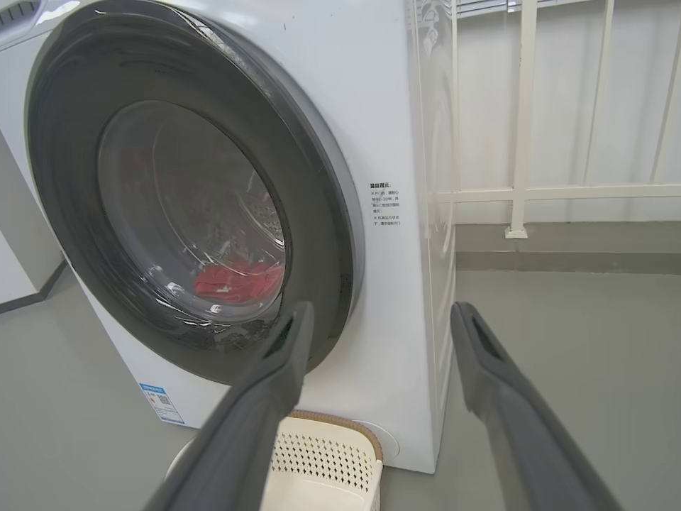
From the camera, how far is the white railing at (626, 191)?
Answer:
around 94.8 cm
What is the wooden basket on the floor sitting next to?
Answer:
The basket looks like cream plastic, not wood; it's by the washing machine.
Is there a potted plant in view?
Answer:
No, there is no potted plant in view.
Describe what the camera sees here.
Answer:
A white front-loading washing machine with a dark round door stands on a grey floor, and something red is visible inside it. A cream perforated basket sits on the floor in front of the machine, and a pale barred railing runs along a white wall on the right. Two dark gripper fingers reach in from the bottom of the view.
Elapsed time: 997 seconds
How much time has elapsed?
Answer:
997 seconds
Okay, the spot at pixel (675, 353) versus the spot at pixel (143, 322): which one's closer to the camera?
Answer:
the spot at pixel (143, 322)
